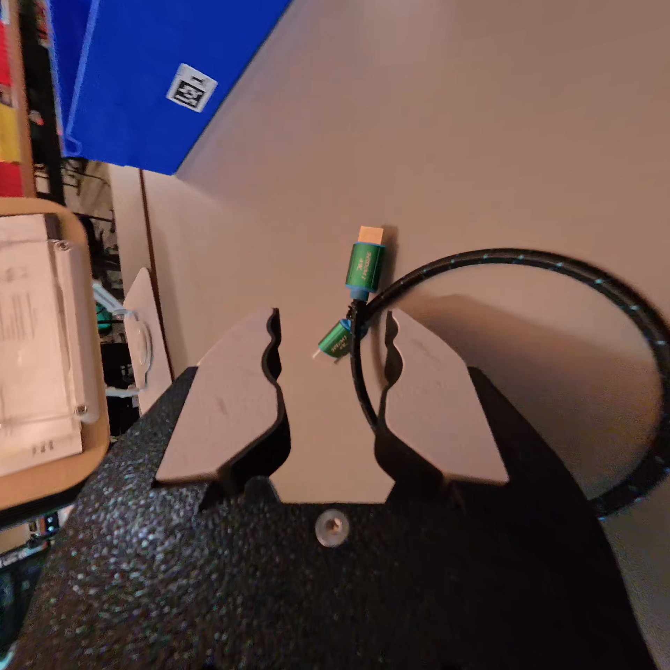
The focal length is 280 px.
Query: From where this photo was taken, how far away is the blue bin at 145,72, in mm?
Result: 233 mm from the camera.
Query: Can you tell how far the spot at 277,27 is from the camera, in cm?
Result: That's 22.3 cm.
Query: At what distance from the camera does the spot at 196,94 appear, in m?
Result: That's 0.264 m.
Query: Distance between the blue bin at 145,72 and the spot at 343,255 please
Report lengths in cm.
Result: roughly 23.4 cm
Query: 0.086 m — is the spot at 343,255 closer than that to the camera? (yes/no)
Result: No.
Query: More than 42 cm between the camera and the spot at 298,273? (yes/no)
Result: No.
